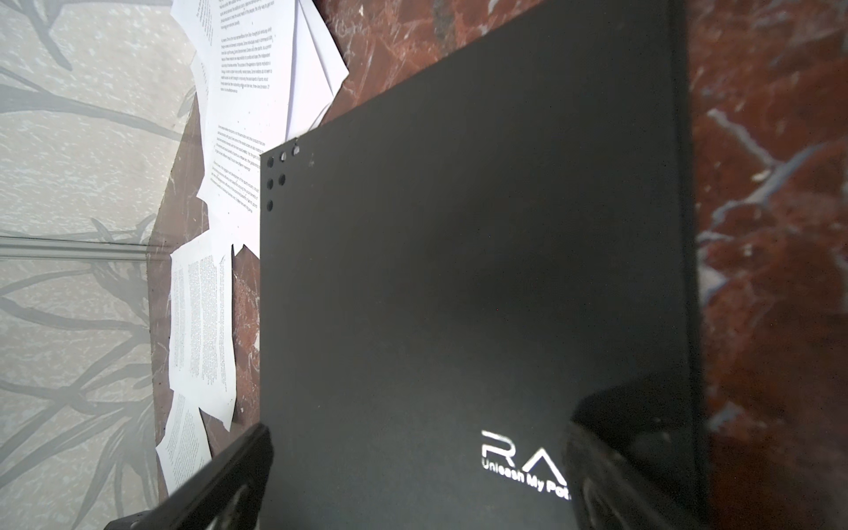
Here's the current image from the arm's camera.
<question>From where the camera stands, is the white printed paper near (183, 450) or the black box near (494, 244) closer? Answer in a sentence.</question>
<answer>The black box is the nearer one.</answer>
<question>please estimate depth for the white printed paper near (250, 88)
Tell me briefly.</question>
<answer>Roughly 28.3 cm from the viewpoint.</answer>
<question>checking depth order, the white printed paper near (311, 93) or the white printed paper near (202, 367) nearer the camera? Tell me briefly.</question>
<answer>Looks like the white printed paper near (311, 93).</answer>
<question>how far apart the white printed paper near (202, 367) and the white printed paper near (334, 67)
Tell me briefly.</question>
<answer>Around 37.3 cm.</answer>
